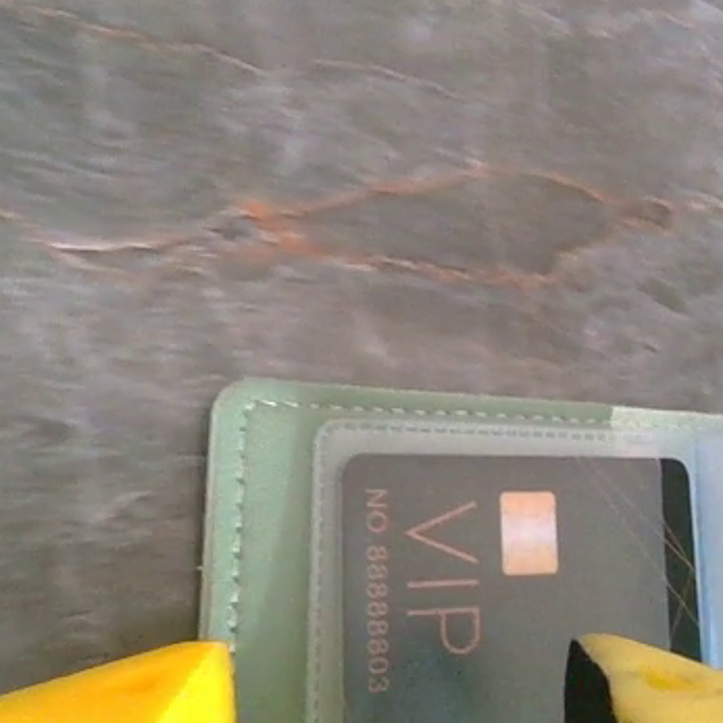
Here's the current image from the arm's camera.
> Which half, bottom or top, does the dark credit card at pixel (511,588) occupy after the frame is given a three-quarter turn clockwise?
top
> Scanning this image right to left, as in Arabic, would you reach the dark credit card at pixel (511,588) after or before the centre?
before
